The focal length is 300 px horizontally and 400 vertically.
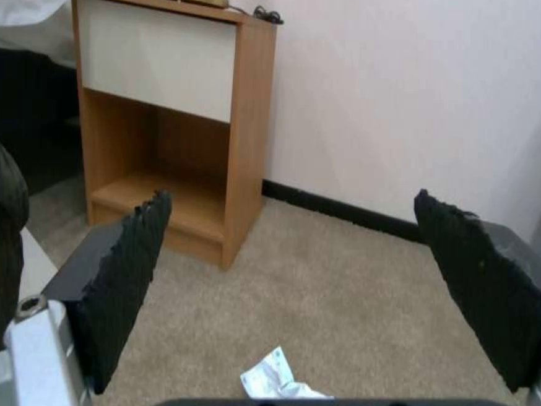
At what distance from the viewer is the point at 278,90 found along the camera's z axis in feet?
3.224

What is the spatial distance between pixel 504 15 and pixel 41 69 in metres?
1.169

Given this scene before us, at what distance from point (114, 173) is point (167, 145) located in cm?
22.0

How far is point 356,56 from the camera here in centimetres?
90.1

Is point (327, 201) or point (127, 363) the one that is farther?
point (327, 201)

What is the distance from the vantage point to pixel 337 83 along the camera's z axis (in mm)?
932

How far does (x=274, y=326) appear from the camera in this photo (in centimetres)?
62.5

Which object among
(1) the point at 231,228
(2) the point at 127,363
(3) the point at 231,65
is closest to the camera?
(2) the point at 127,363

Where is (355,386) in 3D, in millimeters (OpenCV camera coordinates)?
(153, 248, 539)

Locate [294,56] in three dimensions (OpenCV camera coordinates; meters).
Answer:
(0.077, -0.345, 0.946)

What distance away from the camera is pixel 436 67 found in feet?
2.797

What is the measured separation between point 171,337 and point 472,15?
0.953 m

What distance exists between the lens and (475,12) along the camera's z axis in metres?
0.801

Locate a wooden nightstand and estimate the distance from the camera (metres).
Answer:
[170, 104], 0.646 metres

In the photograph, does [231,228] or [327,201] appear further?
[327,201]

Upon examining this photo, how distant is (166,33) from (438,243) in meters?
0.624

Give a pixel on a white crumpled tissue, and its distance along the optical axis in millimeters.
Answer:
(276,377), 497 millimeters

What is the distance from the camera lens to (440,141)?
0.895 meters

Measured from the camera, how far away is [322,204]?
1.027 meters
